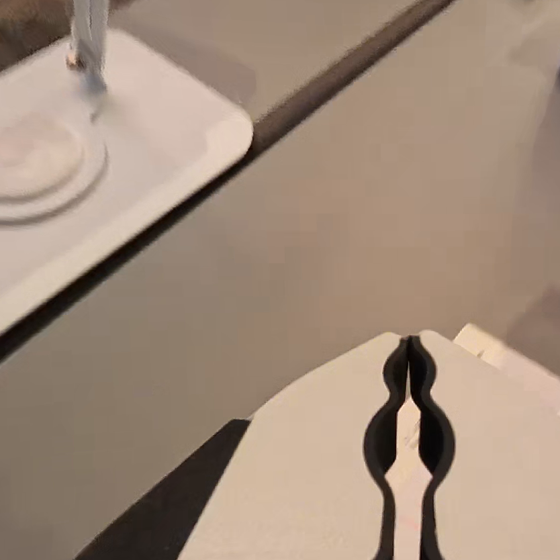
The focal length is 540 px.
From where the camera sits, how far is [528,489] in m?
0.071

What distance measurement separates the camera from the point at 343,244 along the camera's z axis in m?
0.315

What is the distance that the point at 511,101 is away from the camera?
36.1 centimetres

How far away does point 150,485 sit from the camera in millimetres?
254

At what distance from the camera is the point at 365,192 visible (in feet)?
1.099
